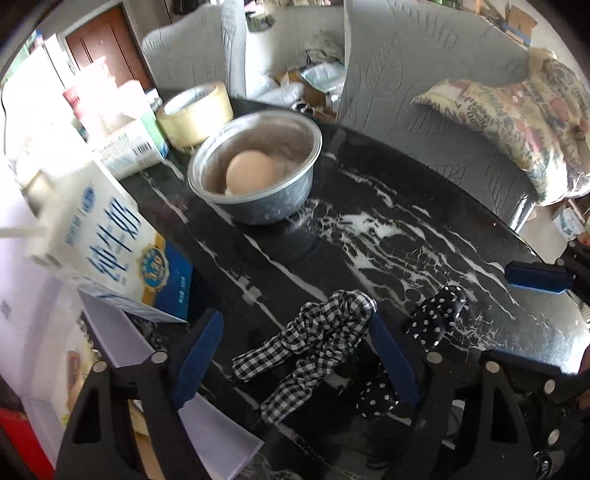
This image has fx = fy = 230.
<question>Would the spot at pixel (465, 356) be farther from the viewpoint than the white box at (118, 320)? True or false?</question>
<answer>False</answer>
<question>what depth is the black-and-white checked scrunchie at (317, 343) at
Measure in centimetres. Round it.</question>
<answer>Approximately 12 centimetres</answer>
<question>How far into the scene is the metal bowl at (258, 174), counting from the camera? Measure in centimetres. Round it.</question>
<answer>Approximately 16 centimetres</answer>
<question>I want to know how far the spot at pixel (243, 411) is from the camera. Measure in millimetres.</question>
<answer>Approximately 120 millimetres</answer>
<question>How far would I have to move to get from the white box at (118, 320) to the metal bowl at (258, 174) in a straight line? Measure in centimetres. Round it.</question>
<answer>Approximately 18 centimetres</answer>
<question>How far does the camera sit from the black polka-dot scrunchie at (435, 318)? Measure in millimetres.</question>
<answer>Approximately 111 millimetres</answer>
